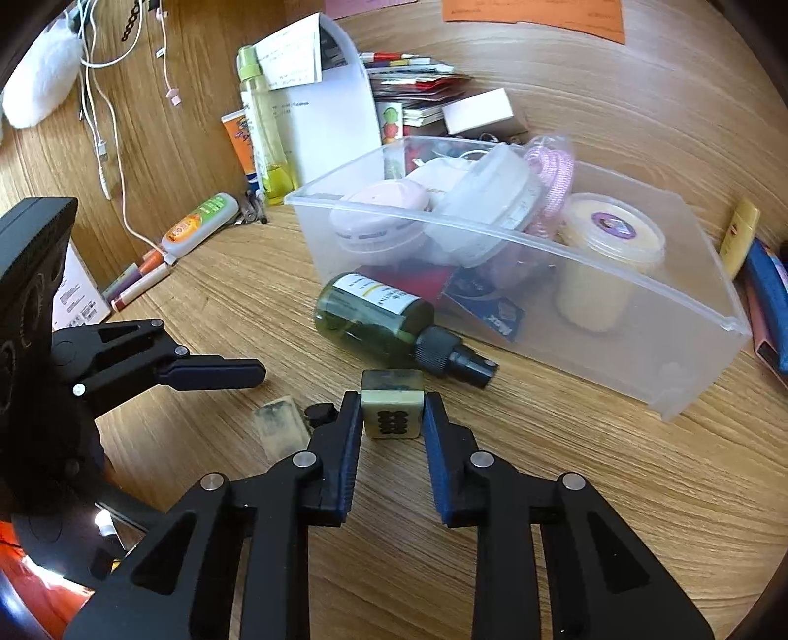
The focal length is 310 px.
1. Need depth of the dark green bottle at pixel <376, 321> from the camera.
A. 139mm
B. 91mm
A
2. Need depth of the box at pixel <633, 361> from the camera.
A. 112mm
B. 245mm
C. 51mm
A
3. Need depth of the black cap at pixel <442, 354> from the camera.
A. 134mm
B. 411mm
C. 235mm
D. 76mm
A
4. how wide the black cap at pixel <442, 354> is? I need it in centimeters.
1.7cm
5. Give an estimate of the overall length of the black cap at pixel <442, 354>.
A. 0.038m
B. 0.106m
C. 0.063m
A
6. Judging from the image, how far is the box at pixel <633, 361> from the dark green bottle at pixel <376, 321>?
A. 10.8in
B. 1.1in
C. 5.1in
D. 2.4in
C
